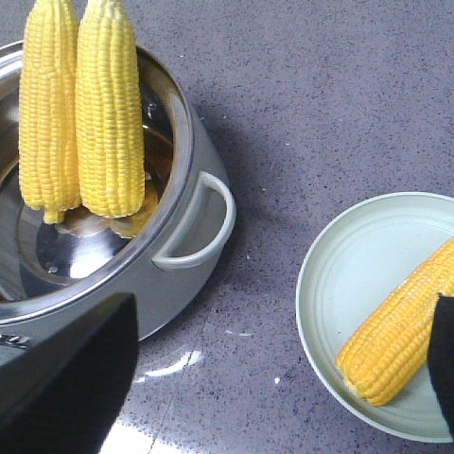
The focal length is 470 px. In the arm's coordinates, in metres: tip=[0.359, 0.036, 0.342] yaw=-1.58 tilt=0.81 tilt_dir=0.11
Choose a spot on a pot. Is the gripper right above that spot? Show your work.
Pot: pixel (49, 273)
Spot straight below the gripper: (326, 398)
Error right in the image ≈ -0.233 m
Error up in the image ≈ 0.098 m
Image right, in the arm's axes = (cos(yaw), sin(yaw)) = (cos(-1.58), sin(-1.58)) = (-0.009, -1.000)
Image up, in the arm's axes = (-sin(yaw), cos(yaw)) = (1.000, -0.009)
Move = error right * image right + error up * image up = -0.233 * (-0.009, -1.000) + 0.098 * (1.000, -0.009) = (0.100, 0.232) m
Target = tip + move = (0.359, 0.036) + (0.100, 0.232) = (0.459, 0.268) m
Length of the move = sqrt(0.100^2 + 0.232^2) = 0.253 m
Lined up (within 0.02 m)? 0.253 >= 0.02, so no
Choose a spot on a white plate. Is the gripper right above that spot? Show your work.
White plate: pixel (365, 253)
Spot straight below the gripper: (326, 398)
Error right in the image ≈ 0.037 m
Error up in the image ≈ 0.117 m
Image right, in the arm's axes = (cos(yaw), sin(yaw)) = (cos(-1.58), sin(-1.58)) = (-0.009, -1.000)
Image up, in the arm's axes = (-sin(yaw), cos(yaw)) = (1.000, -0.009)
Move = error right * image right + error up * image up = 0.037 * (-0.009, -1.000) + 0.117 * (1.000, -0.009) = (0.117, -0.038) m
Target = tip + move = (0.359, 0.036) + (0.117, -0.038) = (0.476, -0.002) m
Length of the move = sqrt(0.117^2 + (-0.038)^2) = 0.123 m
Lined up (within 0.02 m)? 0.123 >= 0.02, so no
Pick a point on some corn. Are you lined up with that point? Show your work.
Corn: pixel (384, 354)
Spot straight below the gripper: (326, 398)
Error right in the image ≈ 0.043 m
Error up in the image ≈ 0.026 m
Image right, in the arm's axes = (cos(yaw), sin(yaw)) = (cos(-1.58), sin(-1.58)) = (-0.009, -1.000)
Image up, in the arm's axes = (-sin(yaw), cos(yaw)) = (1.000, -0.009)
Move = error right * image right + error up * image up = 0.043 * (-0.009, -1.000) + 0.026 * (1.000, -0.009) = (0.026, -0.043) m
Target = tip + move = (0.359, 0.036) + (0.026, -0.043) = (0.385, -0.007) m
Length of the move = sqrt(0.026^2 + (-0.043)^2) = 0.050 m
Lined up (within 0.02 m)? 0.050 >= 0.02, so no
